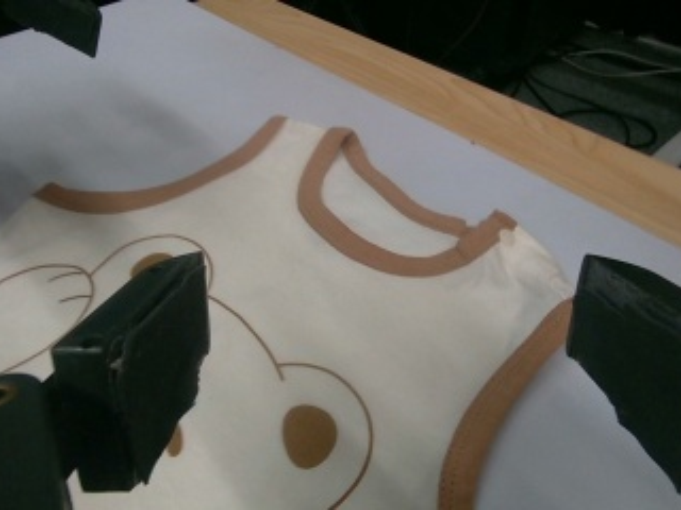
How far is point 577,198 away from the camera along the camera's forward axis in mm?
251

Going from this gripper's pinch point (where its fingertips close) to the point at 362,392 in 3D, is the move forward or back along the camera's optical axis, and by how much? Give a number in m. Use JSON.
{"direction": "forward", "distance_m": 0.065}

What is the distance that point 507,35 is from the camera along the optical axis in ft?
4.592

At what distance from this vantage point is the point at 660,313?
0.240 ft

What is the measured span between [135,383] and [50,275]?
0.194 meters

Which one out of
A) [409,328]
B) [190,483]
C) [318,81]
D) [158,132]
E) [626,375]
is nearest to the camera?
[626,375]

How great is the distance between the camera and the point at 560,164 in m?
0.305

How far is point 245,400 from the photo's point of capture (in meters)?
0.176

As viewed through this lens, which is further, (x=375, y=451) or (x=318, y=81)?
(x=318, y=81)

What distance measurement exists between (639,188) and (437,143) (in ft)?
0.427

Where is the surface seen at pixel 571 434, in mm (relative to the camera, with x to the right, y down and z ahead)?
(83, 64, 164)

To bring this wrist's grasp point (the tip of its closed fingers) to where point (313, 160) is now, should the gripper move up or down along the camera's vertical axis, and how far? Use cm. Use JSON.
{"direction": "up", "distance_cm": 6.2}

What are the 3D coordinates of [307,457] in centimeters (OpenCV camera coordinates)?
(-1.1, 7.1, 16.1)

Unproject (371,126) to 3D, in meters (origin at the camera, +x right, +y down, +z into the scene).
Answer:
(0.020, -0.084, 0.303)

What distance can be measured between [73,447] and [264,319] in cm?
14.0

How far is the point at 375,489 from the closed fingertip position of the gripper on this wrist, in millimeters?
83

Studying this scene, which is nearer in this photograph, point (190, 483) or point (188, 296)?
point (188, 296)

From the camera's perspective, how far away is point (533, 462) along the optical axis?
15.8 centimetres

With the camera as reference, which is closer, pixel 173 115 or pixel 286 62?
pixel 173 115

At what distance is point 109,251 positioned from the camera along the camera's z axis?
9.10 inches

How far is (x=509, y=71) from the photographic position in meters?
1.570

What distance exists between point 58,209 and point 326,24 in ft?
1.093

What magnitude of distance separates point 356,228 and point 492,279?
71mm

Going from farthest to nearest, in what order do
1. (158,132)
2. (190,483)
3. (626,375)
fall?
1. (158,132)
2. (190,483)
3. (626,375)

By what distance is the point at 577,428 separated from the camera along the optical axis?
16.6 cm

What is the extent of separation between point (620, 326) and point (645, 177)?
0.867 feet

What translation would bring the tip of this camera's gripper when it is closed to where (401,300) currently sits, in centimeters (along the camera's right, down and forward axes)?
(1.8, 1.4, 9.3)
